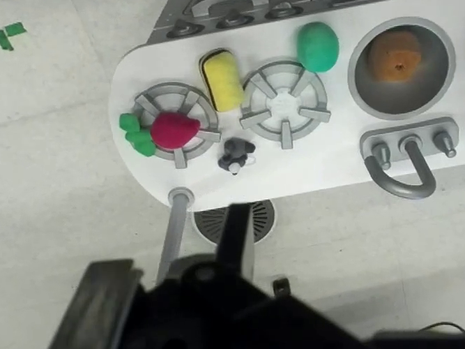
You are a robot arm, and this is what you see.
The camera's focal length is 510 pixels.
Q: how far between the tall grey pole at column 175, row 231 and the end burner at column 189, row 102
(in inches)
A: ~8 inches
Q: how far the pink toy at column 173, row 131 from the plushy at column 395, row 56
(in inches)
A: ~14 inches
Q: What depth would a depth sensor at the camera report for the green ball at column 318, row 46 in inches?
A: ~28 inches
